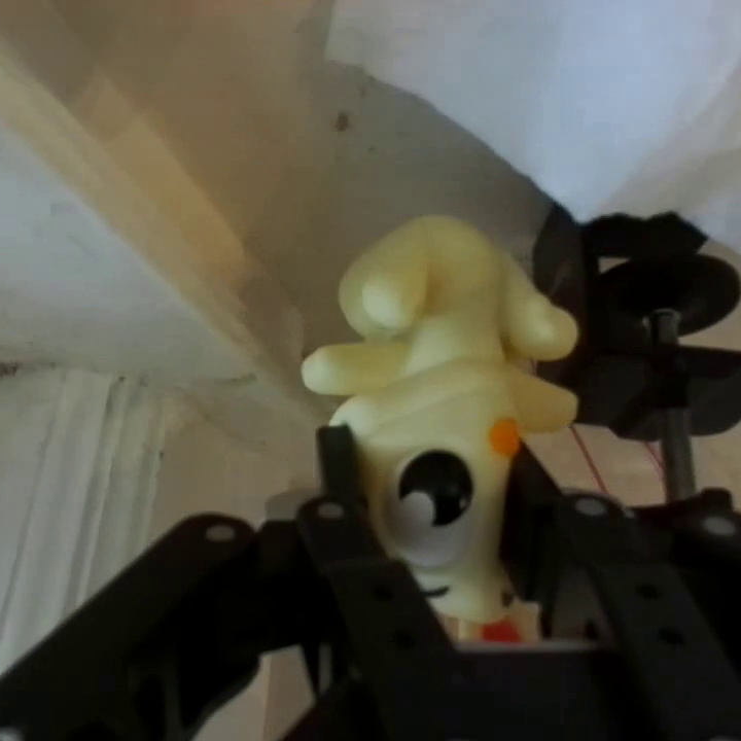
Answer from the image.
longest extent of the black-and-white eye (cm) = 2.3
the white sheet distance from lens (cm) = 13.7
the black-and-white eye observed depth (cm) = 14.5
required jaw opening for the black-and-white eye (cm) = 1.5
